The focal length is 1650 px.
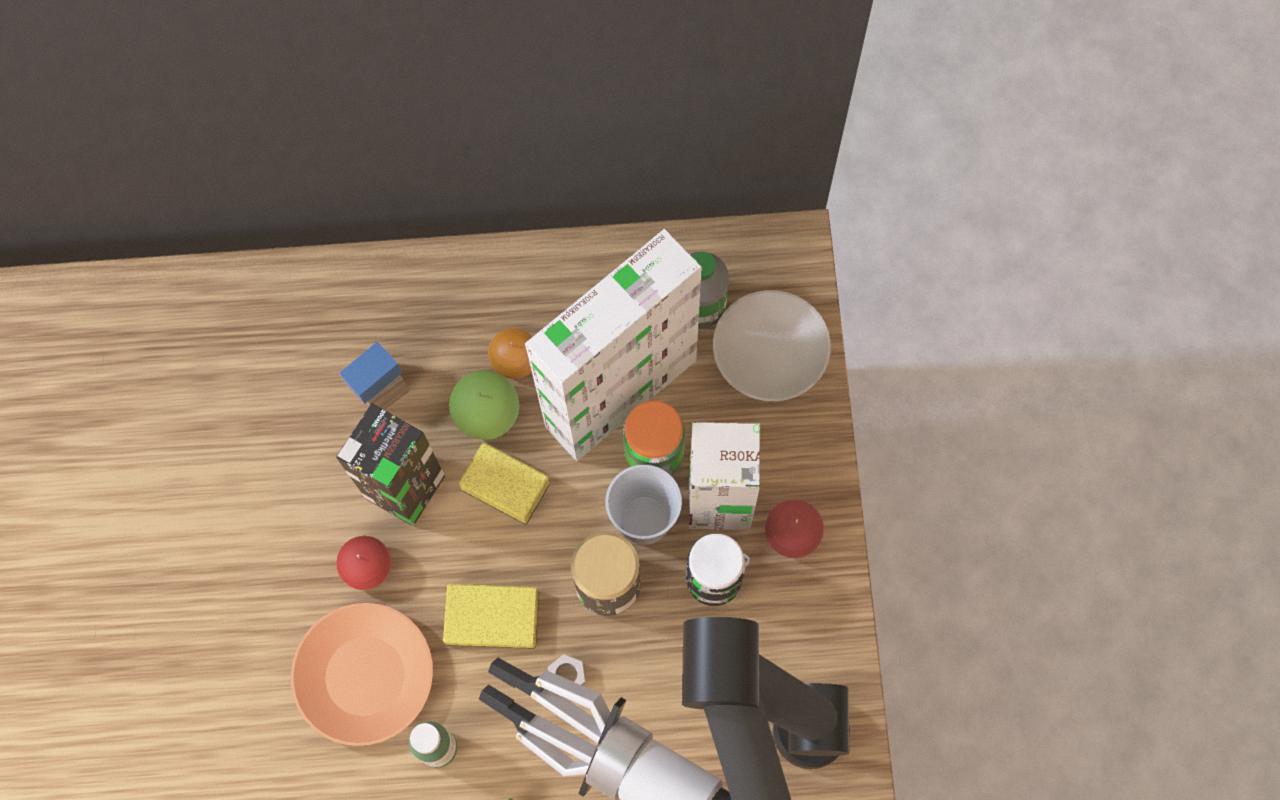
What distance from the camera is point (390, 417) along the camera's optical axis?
1.75 m

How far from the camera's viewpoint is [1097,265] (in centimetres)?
286.8

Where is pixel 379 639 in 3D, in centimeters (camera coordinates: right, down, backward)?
(-29.4, 27.1, -186.6)

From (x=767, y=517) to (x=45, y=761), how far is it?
849 mm

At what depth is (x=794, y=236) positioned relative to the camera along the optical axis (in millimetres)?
2010

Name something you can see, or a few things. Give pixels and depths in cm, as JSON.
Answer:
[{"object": "box", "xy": [724, 475], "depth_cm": 171.6}]

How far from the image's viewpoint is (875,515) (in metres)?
2.74

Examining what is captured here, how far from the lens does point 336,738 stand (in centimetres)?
181.3

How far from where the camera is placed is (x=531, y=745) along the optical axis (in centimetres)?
147.5

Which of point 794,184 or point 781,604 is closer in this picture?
point 781,604

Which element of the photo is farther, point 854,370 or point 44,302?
point 854,370

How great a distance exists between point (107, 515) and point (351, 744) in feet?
1.32

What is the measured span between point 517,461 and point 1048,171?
142.5 cm

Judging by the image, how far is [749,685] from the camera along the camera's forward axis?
1.34 meters

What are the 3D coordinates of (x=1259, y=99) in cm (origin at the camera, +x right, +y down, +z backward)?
(111.0, -53.9, -295.9)

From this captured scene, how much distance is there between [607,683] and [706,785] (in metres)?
0.45

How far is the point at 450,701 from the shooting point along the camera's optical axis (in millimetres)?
1848

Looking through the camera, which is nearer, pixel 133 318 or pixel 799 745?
pixel 799 745
